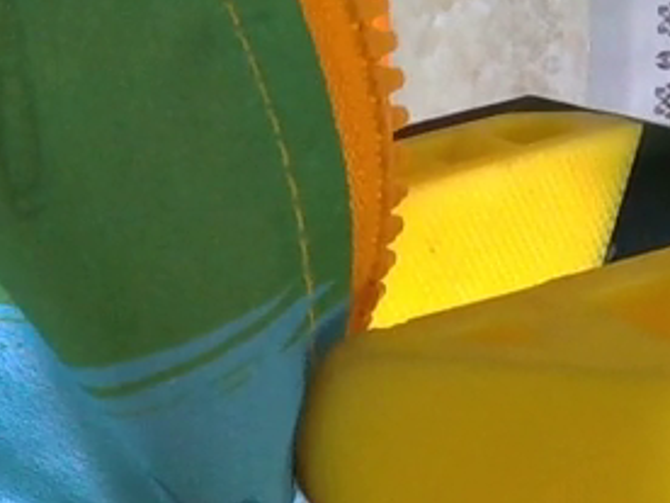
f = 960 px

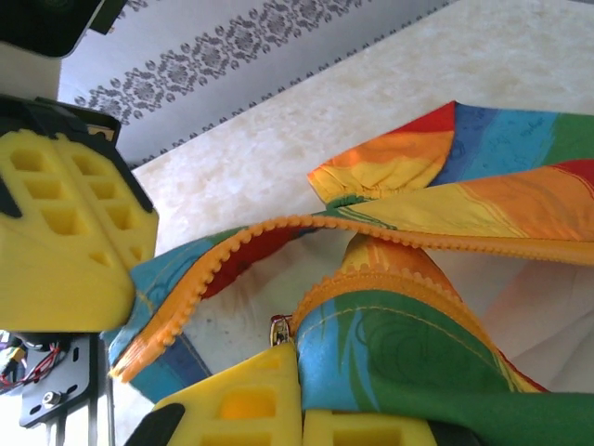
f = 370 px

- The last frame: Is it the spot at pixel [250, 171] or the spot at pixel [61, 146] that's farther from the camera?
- the spot at pixel [250, 171]
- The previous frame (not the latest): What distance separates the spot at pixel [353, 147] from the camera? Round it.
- around 9 cm
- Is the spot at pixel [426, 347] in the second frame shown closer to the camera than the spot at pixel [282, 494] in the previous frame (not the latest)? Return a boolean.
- true
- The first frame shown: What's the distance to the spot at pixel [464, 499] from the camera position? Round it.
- around 8 cm
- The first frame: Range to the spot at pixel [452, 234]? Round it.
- around 12 cm
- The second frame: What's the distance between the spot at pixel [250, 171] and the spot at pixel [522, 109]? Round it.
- around 32 cm
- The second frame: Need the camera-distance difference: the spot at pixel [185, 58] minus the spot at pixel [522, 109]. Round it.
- around 18 cm
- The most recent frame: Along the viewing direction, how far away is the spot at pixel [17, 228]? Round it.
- around 9 cm
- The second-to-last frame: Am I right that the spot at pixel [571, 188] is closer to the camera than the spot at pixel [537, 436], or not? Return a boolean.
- false
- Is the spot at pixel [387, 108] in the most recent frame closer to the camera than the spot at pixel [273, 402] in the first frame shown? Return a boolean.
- false
